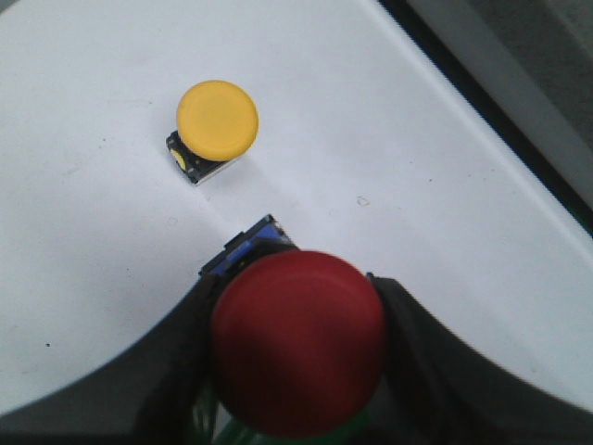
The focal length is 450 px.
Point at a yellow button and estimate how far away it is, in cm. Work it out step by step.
Pixel: (217, 113)
Opposite edges: (177, 120), (258, 120)
Apparent span = 258 - 177 = 81 px
True span ~ 3.7 cm
Depth = focal length * true span / apparent span = 450 * 3.7 / 81 = 20.6 cm
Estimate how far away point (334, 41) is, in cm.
32.1
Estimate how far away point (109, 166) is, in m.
0.267
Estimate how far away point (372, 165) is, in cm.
31.8
